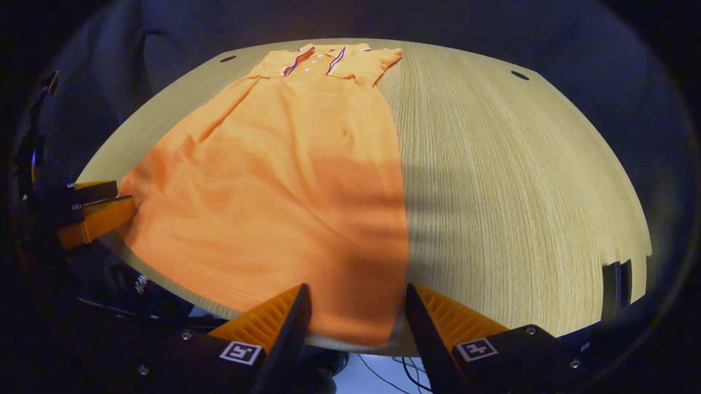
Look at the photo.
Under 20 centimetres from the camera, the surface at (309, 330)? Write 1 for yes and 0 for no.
1
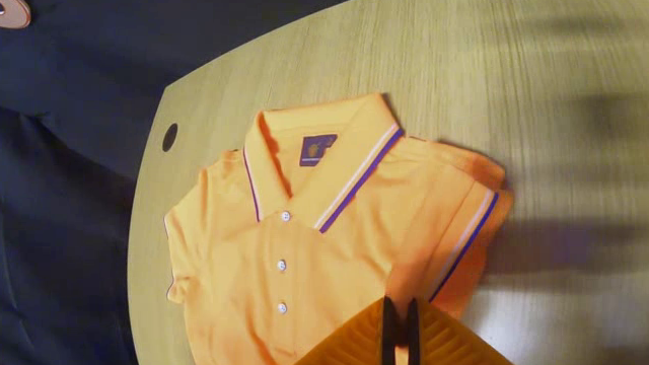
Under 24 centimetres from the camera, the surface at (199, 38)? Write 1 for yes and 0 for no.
0
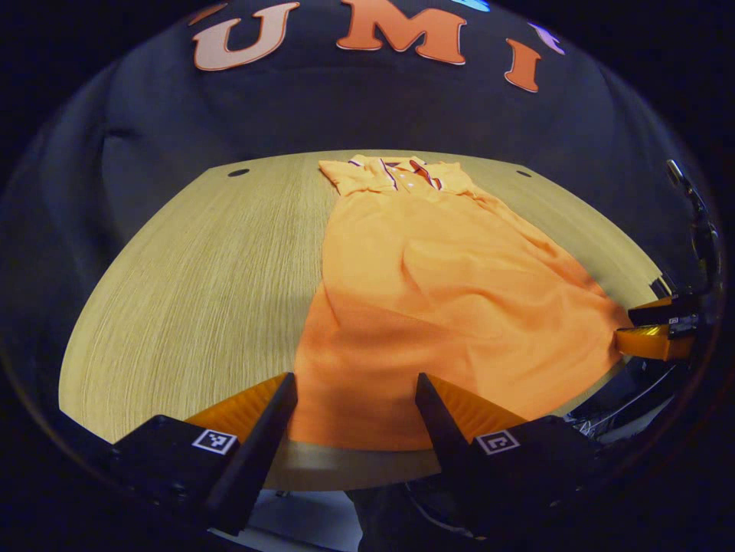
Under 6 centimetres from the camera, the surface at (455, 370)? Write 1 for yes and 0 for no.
0
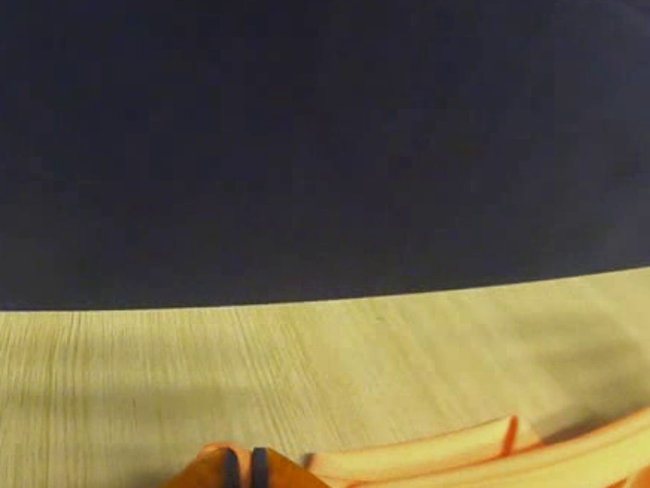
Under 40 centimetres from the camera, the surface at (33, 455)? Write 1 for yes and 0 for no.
1
